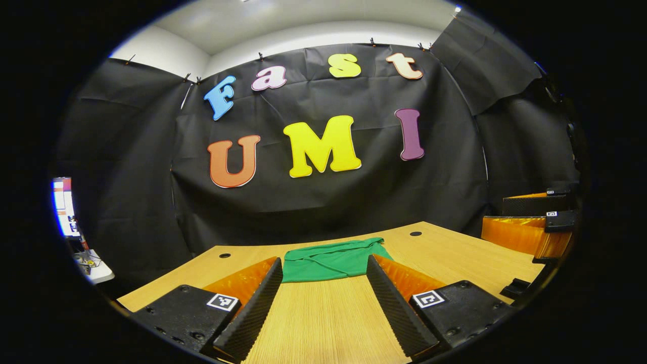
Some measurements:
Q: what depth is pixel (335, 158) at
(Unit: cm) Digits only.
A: 72.5
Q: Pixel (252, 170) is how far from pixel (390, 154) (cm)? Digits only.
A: 66.4
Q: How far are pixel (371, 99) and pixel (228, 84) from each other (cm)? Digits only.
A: 90.2
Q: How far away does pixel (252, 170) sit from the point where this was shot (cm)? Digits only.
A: 75.1
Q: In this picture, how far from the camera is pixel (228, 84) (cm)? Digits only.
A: 73.3
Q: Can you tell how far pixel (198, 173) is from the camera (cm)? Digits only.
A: 69.8
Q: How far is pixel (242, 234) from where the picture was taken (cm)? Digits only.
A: 74.0
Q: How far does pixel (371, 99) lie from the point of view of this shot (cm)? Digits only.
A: 65.7
